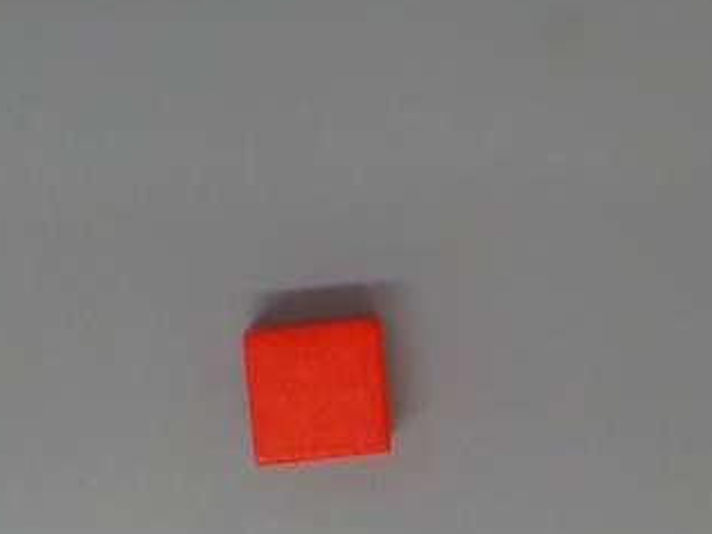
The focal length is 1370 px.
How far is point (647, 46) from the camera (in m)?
0.47
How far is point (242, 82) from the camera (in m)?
0.46
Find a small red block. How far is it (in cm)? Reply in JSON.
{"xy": [316, 372], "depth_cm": 44.5}
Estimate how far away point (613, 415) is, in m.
0.47
